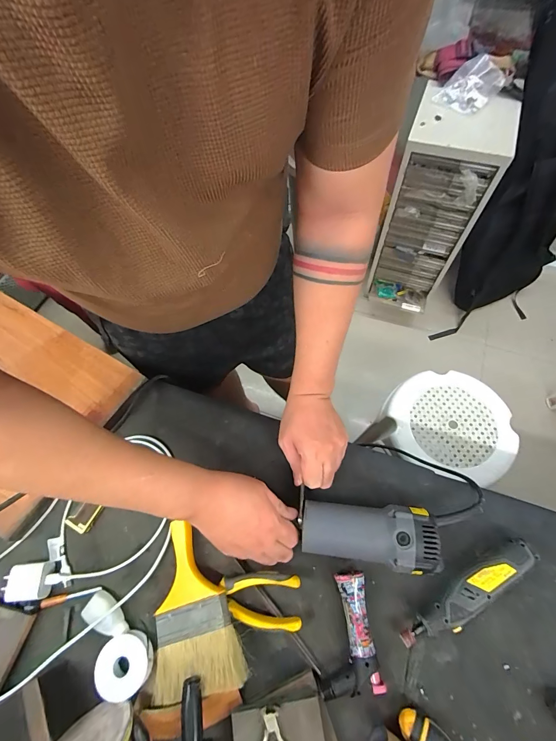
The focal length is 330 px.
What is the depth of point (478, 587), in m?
0.397
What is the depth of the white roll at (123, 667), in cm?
39.7
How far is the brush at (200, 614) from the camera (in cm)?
41.4
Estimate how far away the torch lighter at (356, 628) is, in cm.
39.9
